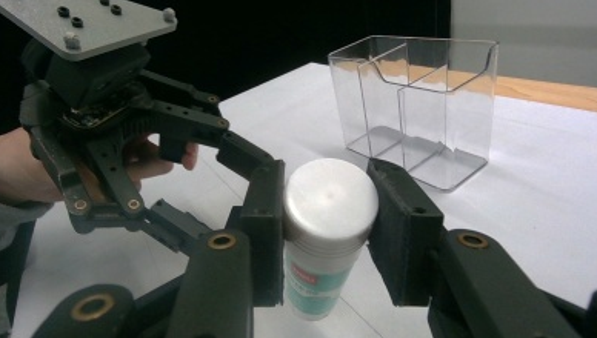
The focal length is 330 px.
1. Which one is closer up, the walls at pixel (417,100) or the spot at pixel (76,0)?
It's the spot at pixel (76,0).
